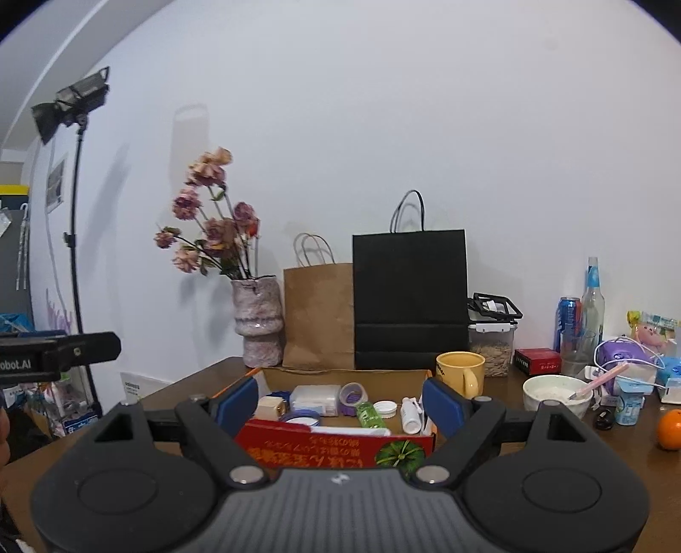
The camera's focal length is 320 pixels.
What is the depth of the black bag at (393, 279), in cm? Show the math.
Physical size ≈ 24.8 cm
Edges: (353, 281), (466, 278)
Apparent size = √((466 − 353)² + (281 − 278)²) = 113 px
Depth = focal length × physical size ÷ apparent size = 320 × 24.8 ÷ 113 = 70.2 cm
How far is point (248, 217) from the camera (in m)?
0.68
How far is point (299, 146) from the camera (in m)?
0.80
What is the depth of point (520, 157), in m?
0.63
